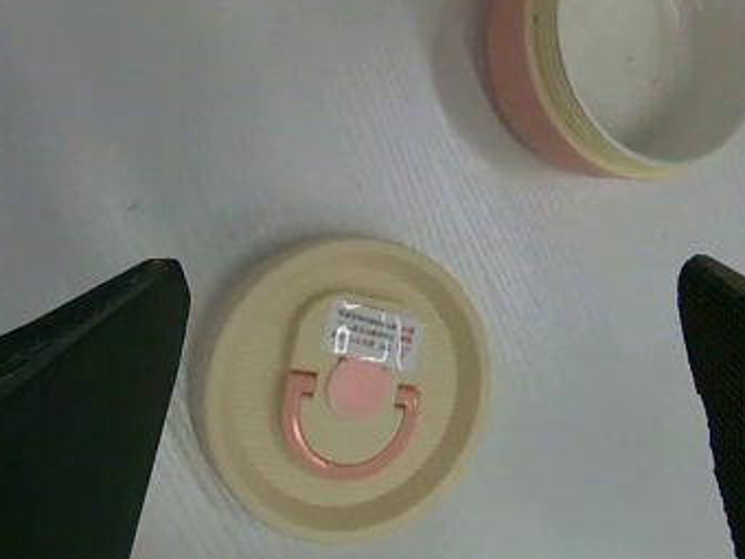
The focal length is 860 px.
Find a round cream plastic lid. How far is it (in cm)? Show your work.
Position in the image: (342, 386)
Edges: (262, 518), (427, 259)
Size in the image = sqrt((427 - 262)^2 + (518 - 259)^2) = 307 px
Real size ≈ 11.3 cm
Distance from the camera = focal length * real size / size in the image = 860 * 11.3 / 307 = 31.7 cm
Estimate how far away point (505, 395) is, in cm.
36.8
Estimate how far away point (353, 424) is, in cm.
32.2
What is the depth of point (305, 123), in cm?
33.5
